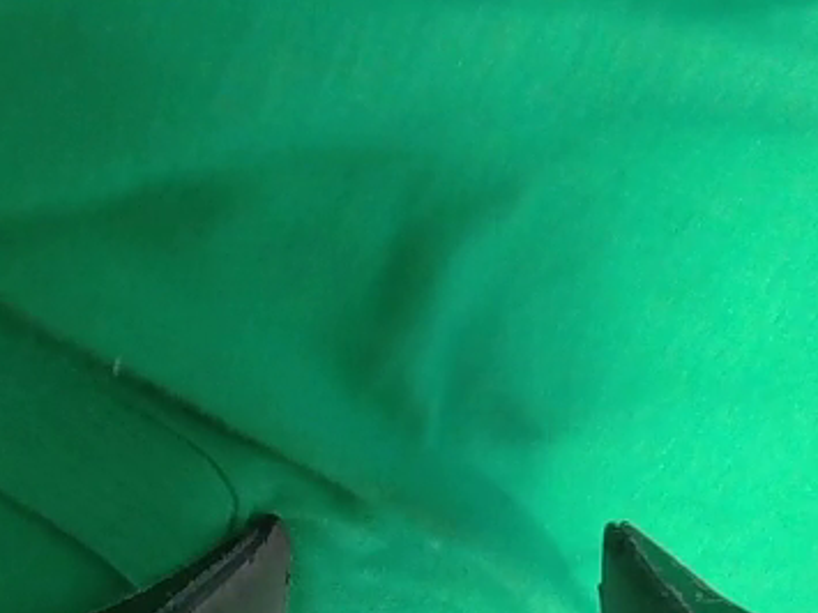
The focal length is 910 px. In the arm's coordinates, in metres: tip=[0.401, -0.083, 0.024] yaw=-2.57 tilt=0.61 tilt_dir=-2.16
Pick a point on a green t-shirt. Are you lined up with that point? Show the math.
Green t-shirt: at (461, 220)
Spot straight below the gripper: (398, 495)
Offset right in the image ≈ 0.013 m
Offset up in the image ≈ 0.049 m
Image right, in the arm's axes = (cos(yaw), sin(yaw)) = (cos(-2.57), sin(-2.57)) = (-0.841, -0.541)
Image up, in the arm's axes = (-sin(yaw), cos(yaw)) = (0.541, -0.841)
Move = offset right × image right + offset up × image up = 0.013 × (-0.841, -0.541) + 0.049 × (0.541, -0.841) = (0.016, -0.048) m
Goal = tip + move = (0.401, -0.083) + (0.016, -0.048) = (0.417, -0.131) m
Length of the move = √(0.016² + (-0.048)²) = 0.051 m
Lined up (within 0.02 m)? 0.051 ≥ 0.02, so no
